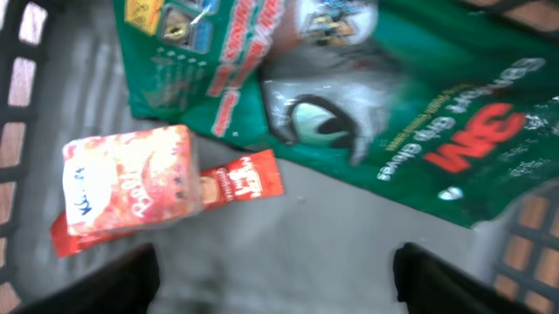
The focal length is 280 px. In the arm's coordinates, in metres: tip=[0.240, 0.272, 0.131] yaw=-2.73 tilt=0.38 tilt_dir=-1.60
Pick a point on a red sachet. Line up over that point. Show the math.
Red sachet: pixel (249, 178)
Going straight down, the gripper lands at: (253, 190)
Error right in the image ≈ -0.003 m
Error up in the image ≈ 0.009 m
Image right, in the arm's axes = (cos(yaw), sin(yaw)) = (cos(-2.73), sin(-2.73)) = (-0.916, -0.400)
Image up, in the arm's axes = (-sin(yaw), cos(yaw)) = (0.400, -0.916)
Move = error right · image right + error up · image up = -0.003 · (-0.916, -0.400) + 0.009 · (0.400, -0.916) = (0.006, -0.007) m
Goal = tip + move = (0.240, 0.272) + (0.006, -0.007) = (0.246, 0.265) m
Distance to move = √(0.006² + (-0.007)²) = 0.009 m
Lined up before the move (within 0.02 m)? 0.009 < 0.02, so yes
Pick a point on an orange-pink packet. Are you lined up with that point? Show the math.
Orange-pink packet: pixel (131, 188)
Going straight down, the gripper lands at: (253, 190)
Error right in the image ≈ -0.072 m
Error up in the image ≈ 0.007 m
Image right, in the arm's axes = (cos(yaw), sin(yaw)) = (cos(-2.73), sin(-2.73)) = (-0.916, -0.400)
Image up, in the arm's axes = (-sin(yaw), cos(yaw)) = (0.400, -0.916)
Move = error right · image right + error up · image up = -0.072 · (-0.916, -0.400) + 0.007 · (0.400, -0.916) = (0.069, 0.022) m
Goal = tip + move = (0.240, 0.272) + (0.069, 0.022) = (0.309, 0.294) m
Distance to move = √(0.069² + 0.022²) = 0.072 m
Lined up (within 0.02 m)? 0.072 ≥ 0.02, so no
